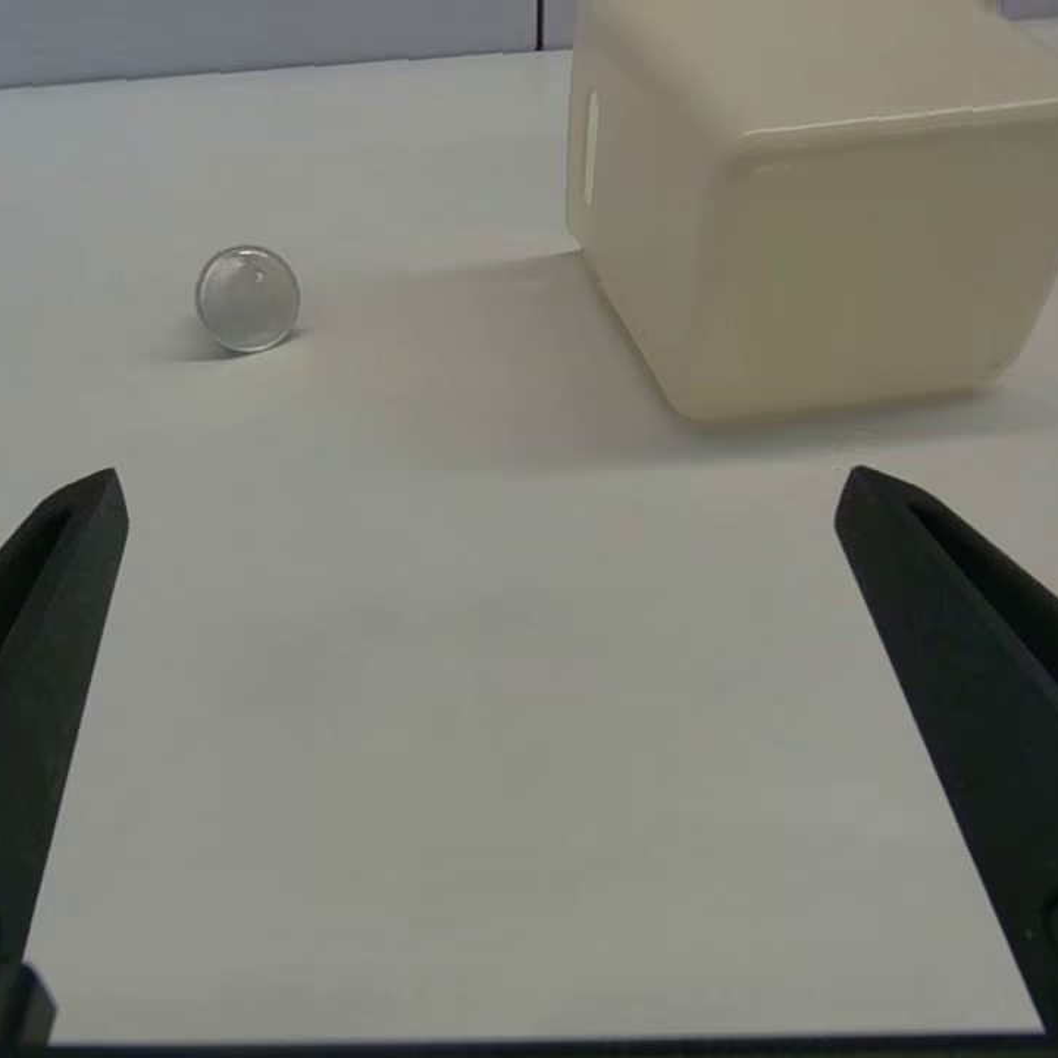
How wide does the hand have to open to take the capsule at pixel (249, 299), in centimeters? Looks like 3.7 centimeters.
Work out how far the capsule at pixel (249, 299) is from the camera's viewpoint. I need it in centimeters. Around 33.2 centimeters.
